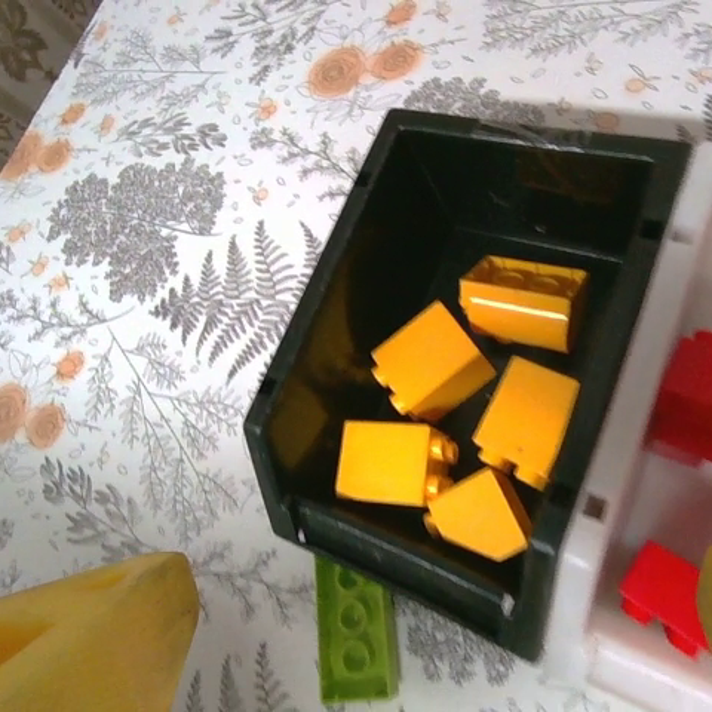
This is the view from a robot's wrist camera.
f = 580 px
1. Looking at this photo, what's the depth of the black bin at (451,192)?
It's 26.2 cm away.
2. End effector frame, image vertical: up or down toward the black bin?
I'd say up.
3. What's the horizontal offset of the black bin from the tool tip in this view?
About 0.5 cm to the right, I think.
